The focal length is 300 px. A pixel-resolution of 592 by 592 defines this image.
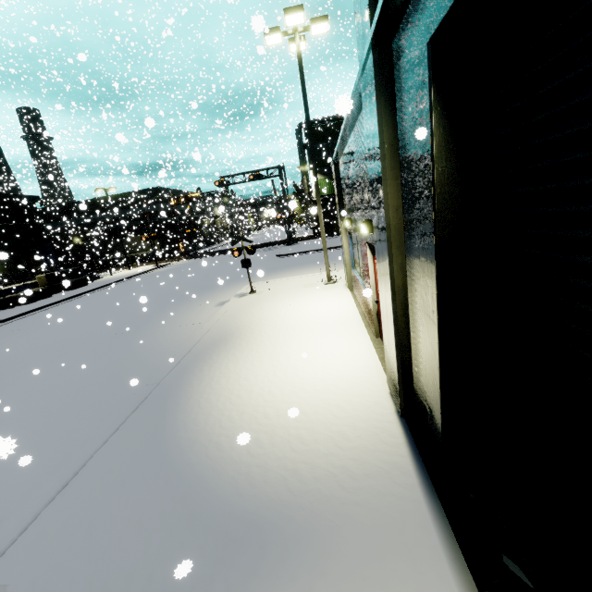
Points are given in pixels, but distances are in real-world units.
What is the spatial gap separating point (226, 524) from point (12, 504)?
12.1 feet

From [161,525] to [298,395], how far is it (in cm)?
276

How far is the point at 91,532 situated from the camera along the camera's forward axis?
3.51m

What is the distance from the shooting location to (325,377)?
19.5ft

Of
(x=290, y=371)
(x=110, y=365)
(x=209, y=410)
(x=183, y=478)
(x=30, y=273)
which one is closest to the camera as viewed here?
(x=183, y=478)

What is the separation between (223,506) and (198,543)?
1.42ft

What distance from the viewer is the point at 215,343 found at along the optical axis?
8711 mm

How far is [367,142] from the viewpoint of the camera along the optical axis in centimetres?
423

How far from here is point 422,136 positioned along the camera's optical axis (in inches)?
88.8

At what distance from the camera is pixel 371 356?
21.3ft

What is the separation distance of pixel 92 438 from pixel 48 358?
7658mm

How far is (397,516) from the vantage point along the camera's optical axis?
123 inches

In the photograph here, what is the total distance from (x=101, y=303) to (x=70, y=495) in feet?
59.8

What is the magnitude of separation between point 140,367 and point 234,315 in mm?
3622

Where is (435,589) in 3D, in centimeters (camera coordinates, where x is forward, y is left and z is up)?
(249, -117, -247)

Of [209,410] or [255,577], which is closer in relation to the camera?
[255,577]

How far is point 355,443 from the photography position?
4180 mm

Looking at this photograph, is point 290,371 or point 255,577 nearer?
point 255,577

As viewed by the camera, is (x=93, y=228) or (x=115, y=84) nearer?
(x=115, y=84)

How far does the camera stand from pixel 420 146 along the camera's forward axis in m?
2.84

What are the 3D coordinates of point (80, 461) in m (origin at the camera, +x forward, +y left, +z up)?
(4.68, 3.40, -2.61)

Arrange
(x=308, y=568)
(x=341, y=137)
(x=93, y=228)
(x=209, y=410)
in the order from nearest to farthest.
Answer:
1. (x=308, y=568)
2. (x=209, y=410)
3. (x=341, y=137)
4. (x=93, y=228)

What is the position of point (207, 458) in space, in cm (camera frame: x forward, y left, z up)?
(434, 130, -238)
